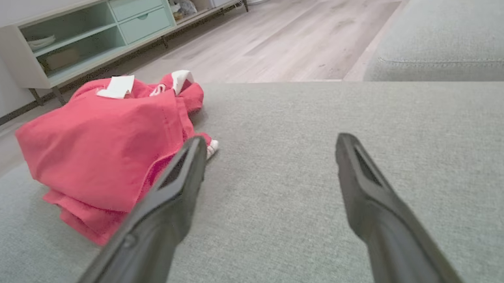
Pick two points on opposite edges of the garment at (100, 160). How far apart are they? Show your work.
Physical size ~ 19.1 cm
Edges: (44, 198), (203, 93)
Apparent size = sqrt((203 - 44)**2 + (198 - 93)**2) = 191 px
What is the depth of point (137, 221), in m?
0.074
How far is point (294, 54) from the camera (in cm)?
169.4
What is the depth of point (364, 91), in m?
0.377
